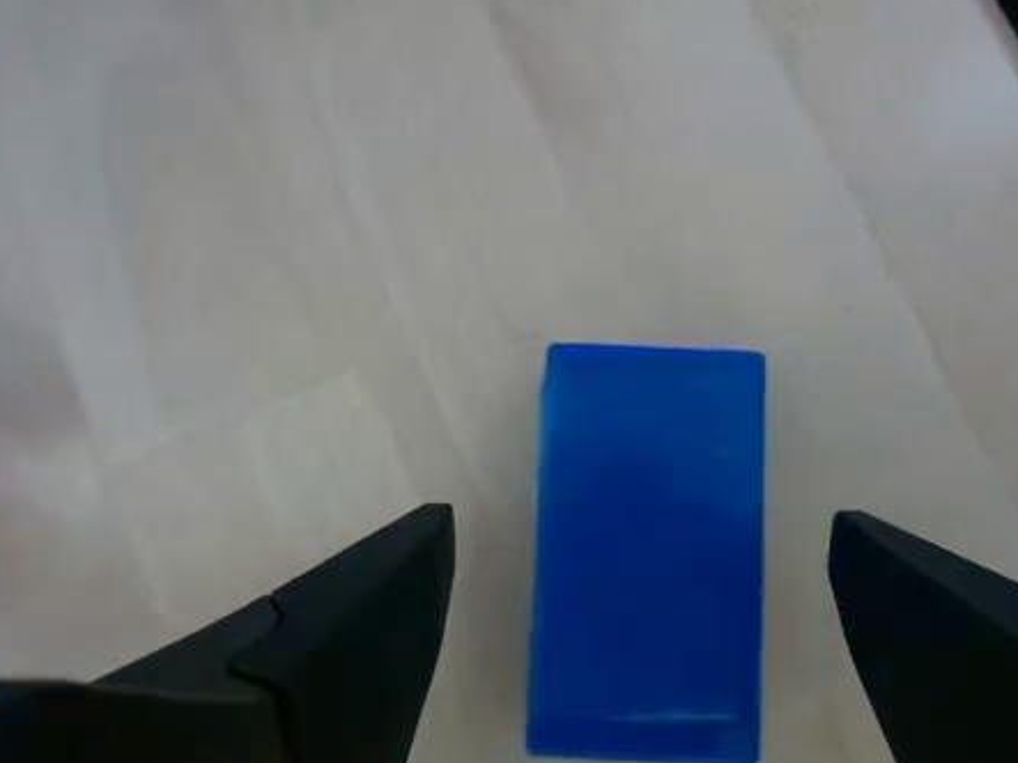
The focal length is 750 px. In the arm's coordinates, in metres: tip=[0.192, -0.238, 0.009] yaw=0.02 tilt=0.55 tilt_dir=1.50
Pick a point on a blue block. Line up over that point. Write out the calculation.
Blue block: pixel (653, 552)
Spot straight below the gripper: (635, 539)
Gap right in the image ~ 0.003 m
Gap up in the image ~ -0.002 m
Image right, in the arm's axes = (cos(yaw), sin(yaw)) = (cos(0.02), sin(0.02)) = (1.000, 0.020)
Image up, in the arm's axes = (-sin(yaw), cos(yaw)) = (-0.020, 1.000)
Move = gap right * image right + gap up * image up = 0.003 * (1.000, 0.020) + (-0.002) * (-0.020, 1.000) = (0.003, -0.002) m
Goal = tip + move = (0.192, -0.238) + (0.003, -0.002) = (0.195, -0.240) m
Distance to move = sqrt(0.003**2 + (-0.002)**2) = 0.004 m
Lined up before moving (within 0.02 m)? 0.004 < 0.02, so yes
